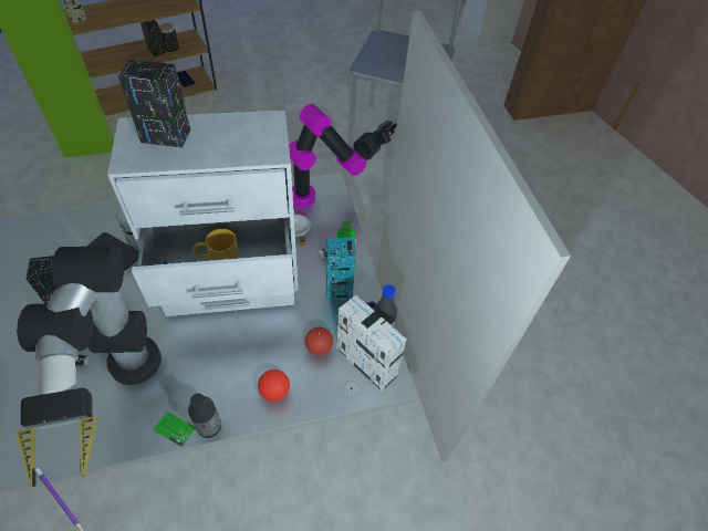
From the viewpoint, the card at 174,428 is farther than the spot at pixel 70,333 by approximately 24 cm.
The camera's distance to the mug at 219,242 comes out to 137 cm.
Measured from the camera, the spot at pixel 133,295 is 150 cm away.
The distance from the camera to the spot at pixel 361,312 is 127 cm.
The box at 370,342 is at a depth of 125 cm.
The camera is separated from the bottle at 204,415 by 118 cm.
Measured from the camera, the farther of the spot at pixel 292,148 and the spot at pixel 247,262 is the spot at pixel 292,148.
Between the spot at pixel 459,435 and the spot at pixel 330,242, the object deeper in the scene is the spot at pixel 459,435.
